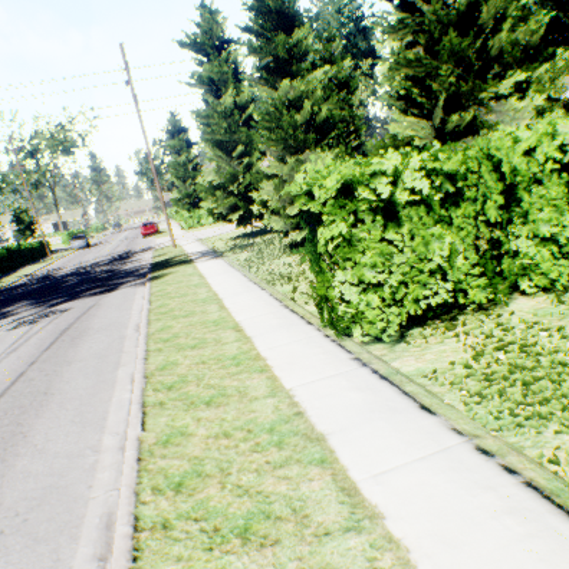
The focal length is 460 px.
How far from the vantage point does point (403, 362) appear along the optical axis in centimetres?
637

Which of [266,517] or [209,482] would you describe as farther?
[209,482]

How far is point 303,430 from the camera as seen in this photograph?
4.92 meters

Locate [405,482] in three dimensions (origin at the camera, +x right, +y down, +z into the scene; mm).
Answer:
(1035, 1688, 3787)

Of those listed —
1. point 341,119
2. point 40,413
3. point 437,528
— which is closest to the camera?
point 437,528

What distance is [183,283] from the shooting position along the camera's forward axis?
52.4 ft

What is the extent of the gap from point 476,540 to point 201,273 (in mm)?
15115

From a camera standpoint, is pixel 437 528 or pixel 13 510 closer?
pixel 437 528

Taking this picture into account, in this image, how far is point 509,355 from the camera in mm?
5789

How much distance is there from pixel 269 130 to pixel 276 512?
16.1 metres

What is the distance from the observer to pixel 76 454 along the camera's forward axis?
5654mm

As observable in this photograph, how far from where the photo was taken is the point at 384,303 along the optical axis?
711 centimetres

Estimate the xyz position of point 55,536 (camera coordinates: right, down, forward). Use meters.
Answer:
(-2.15, 2.37, 4.17)

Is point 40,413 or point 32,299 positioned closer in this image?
point 40,413

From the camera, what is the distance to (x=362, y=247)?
7067mm

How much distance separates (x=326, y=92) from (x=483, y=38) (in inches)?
883

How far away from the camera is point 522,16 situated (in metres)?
20.5

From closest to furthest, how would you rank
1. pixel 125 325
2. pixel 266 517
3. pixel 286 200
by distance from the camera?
1. pixel 266 517
2. pixel 125 325
3. pixel 286 200

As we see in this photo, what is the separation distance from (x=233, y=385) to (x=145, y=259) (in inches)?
911

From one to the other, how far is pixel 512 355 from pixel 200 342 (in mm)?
5478

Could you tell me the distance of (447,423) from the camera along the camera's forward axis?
4525 millimetres

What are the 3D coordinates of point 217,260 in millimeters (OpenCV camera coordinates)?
(-2879, -968, 20055)

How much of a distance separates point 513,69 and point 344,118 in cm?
1509
